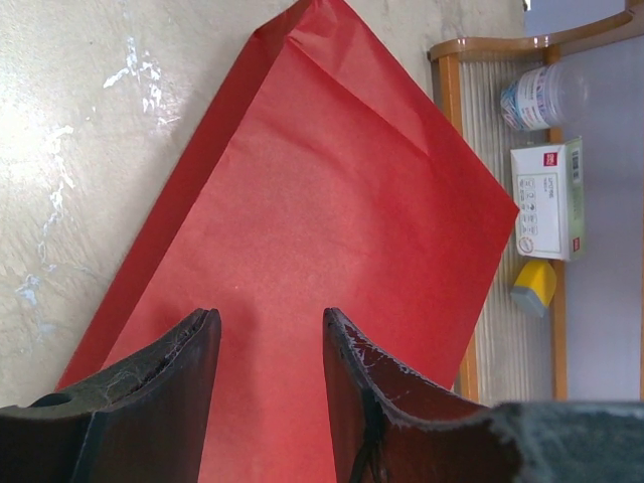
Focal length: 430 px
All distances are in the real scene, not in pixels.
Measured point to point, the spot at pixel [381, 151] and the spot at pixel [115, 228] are 17 cm apart.
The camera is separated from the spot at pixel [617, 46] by 43 cm.
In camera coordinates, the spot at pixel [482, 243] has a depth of 32 cm.
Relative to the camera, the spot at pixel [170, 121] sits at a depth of 27 cm.
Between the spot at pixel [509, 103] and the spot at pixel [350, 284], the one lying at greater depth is the spot at pixel [509, 103].
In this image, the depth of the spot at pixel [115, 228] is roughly 26 cm.
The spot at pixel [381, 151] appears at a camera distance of 27 cm.
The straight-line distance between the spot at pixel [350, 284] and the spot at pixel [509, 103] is 29 cm.
